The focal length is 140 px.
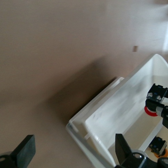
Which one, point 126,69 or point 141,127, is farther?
point 126,69

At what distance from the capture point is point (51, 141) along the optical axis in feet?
1.375

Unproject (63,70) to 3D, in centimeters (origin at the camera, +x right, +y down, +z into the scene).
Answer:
(-5.5, -3.5, 36.1)

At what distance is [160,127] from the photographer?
344 mm

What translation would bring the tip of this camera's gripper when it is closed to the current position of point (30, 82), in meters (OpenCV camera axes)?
(-0.115, -0.068, 0.150)

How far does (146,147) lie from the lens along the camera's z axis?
0.320 metres

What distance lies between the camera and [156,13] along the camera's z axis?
0.558 meters

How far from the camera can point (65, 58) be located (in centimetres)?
35.3

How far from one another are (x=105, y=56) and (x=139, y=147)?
279mm

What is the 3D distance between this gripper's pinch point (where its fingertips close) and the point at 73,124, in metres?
0.268

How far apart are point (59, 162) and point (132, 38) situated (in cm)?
52.5

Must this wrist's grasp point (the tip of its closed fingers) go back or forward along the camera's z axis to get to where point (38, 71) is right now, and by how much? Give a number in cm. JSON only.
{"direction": "forward", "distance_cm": 15.4}

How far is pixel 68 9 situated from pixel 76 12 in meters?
0.026

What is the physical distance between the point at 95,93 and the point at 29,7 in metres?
0.314

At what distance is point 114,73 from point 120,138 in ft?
1.284

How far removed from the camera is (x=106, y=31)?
1.352ft

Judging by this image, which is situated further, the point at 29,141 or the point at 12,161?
the point at 29,141

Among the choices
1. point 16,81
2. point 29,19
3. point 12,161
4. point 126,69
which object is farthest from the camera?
point 126,69

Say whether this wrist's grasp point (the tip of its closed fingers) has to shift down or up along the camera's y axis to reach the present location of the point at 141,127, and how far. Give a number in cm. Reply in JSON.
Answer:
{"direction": "down", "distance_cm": 6.2}

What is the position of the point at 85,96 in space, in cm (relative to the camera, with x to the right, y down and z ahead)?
(0.6, 4.2, 44.9)

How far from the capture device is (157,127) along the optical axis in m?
0.348

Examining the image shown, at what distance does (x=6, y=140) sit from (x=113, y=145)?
27.8cm

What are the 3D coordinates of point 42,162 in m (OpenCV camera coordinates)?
(-0.133, 0.249, 0.424)

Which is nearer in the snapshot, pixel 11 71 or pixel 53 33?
pixel 11 71

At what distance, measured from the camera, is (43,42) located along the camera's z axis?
0.303 metres

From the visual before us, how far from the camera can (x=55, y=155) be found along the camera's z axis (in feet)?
1.483

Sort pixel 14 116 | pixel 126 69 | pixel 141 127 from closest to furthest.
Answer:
pixel 14 116 < pixel 141 127 < pixel 126 69
